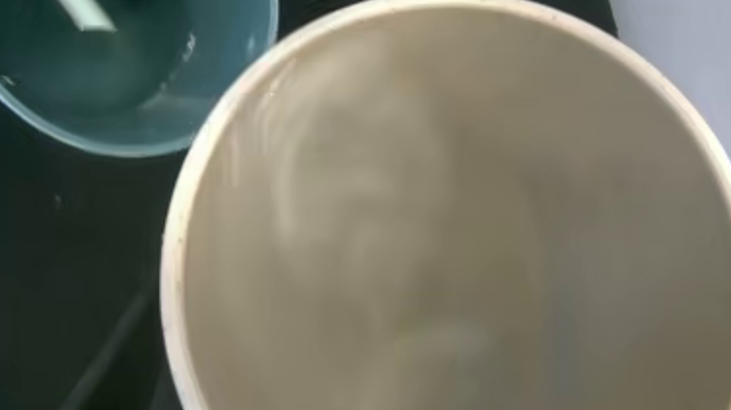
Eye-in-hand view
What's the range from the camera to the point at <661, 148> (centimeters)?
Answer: 8.9 cm.
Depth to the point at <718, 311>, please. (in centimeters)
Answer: 7.9 cm.
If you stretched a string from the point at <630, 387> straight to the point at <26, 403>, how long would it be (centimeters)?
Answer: 23.7 cm.
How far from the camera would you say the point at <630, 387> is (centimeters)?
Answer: 9.2 cm.
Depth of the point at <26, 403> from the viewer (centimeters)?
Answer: 24.5 cm.
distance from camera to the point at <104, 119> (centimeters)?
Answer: 21.8 cm.
